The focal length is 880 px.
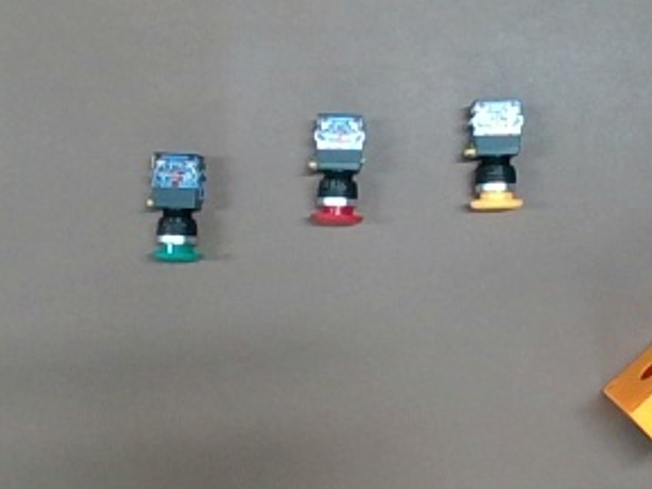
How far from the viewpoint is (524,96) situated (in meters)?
0.657

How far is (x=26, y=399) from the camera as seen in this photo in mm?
693

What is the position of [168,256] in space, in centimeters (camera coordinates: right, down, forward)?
(-11.5, 1.0, 65.0)

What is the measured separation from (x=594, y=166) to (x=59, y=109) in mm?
405

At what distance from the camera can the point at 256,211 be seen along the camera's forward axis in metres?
0.673

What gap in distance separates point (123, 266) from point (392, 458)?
0.847 feet

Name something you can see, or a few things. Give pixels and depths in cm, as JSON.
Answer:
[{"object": "yellow button", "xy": [494, 157], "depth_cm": 64.1}]

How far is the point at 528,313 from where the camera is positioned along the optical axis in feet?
2.192

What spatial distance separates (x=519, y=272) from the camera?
26.22 inches

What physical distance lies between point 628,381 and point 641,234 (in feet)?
0.367

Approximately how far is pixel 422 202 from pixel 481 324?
4.11 inches

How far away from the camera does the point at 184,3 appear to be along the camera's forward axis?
0.664m

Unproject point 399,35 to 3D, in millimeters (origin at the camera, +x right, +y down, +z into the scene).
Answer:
(55, -154, 658)

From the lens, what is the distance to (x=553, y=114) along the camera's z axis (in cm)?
65.7

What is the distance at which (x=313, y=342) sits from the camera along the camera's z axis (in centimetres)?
67.8
